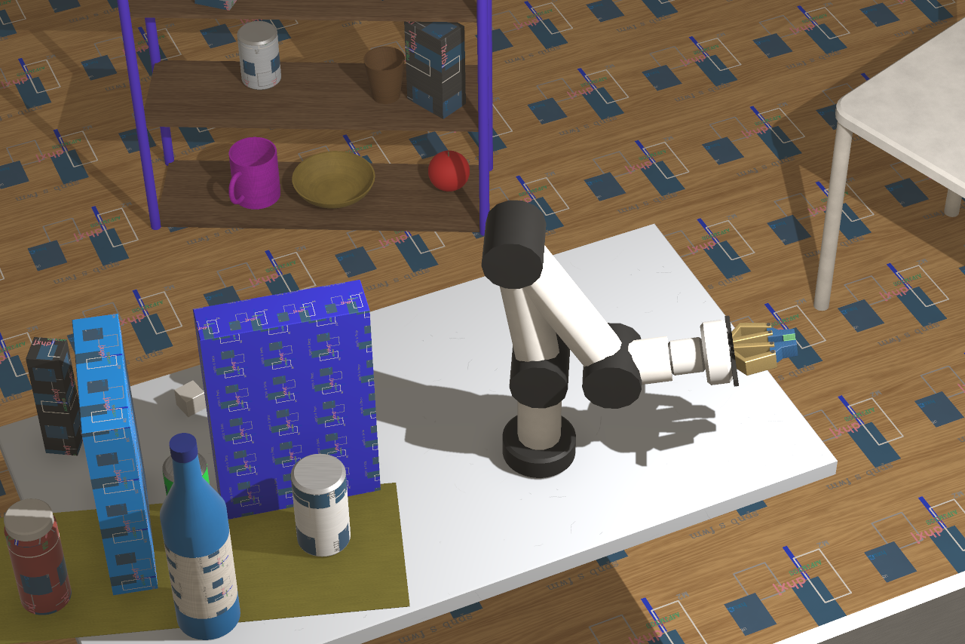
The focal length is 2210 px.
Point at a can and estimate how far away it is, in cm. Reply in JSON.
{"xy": [320, 504], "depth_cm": 263.5}
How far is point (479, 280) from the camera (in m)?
3.066
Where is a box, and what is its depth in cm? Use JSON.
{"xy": [55, 395], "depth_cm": 275.8}
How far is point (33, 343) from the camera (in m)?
2.737
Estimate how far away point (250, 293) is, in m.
4.082
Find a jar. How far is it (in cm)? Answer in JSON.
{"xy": [37, 556], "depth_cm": 256.5}
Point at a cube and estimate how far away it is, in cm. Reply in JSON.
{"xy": [190, 398], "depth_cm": 286.5}
